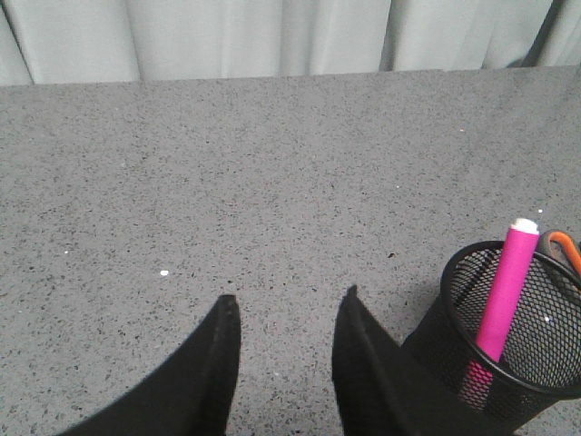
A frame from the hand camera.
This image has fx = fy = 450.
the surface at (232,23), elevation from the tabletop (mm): 64
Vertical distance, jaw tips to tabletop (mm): 180
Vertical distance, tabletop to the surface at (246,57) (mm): 24
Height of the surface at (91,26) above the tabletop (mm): 63
